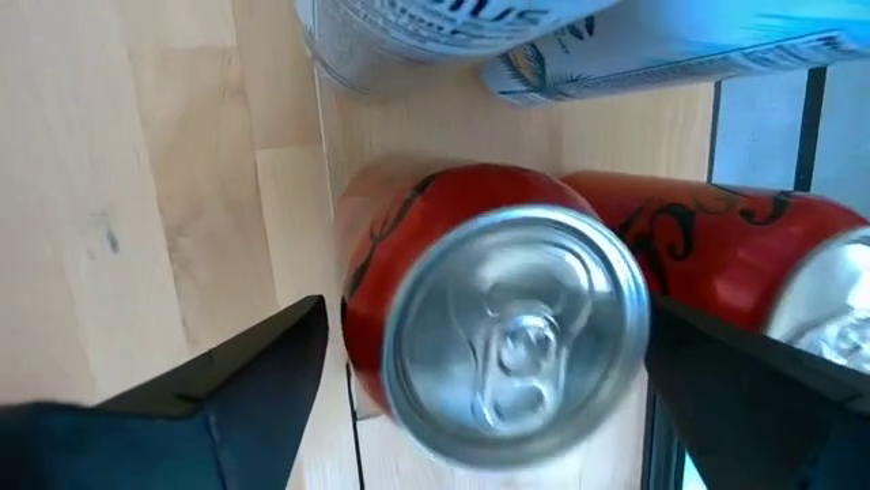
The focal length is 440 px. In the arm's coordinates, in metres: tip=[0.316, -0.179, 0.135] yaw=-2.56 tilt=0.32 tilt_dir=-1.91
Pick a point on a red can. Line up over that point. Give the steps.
Red can: pixel (510, 320)
Spot straight below the gripper: (476, 320)
Offset right in the picture ≈ -0.001 m
Offset up in the picture ≈ 0.006 m
Picture right, in the arm's axes = (cos(yaw), sin(yaw)) = (cos(-2.56), sin(-2.56)) = (-0.836, -0.549)
Picture up, in the arm's axes = (-sin(yaw), cos(yaw)) = (0.549, -0.836)
Move = offset right · picture right + offset up · picture up = -0.001 · (-0.836, -0.549) + 0.006 · (0.549, -0.836) = (0.004, -0.004) m
Target = tip + move = (0.316, -0.179) + (0.004, -0.004) = (0.320, -0.183) m
Distance to move = √(0.004² + (-0.004)²) = 0.006 m
Lined up before moving (within 0.02 m)? 0.006 < 0.02, so yes
